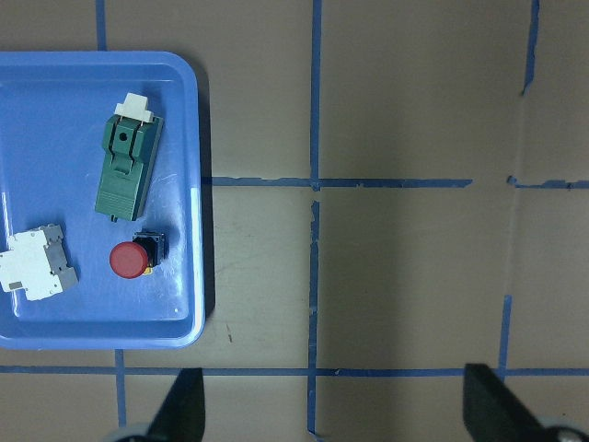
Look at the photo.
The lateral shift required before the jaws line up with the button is 7.2 inches left.
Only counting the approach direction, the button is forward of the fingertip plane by 10.6 inches.
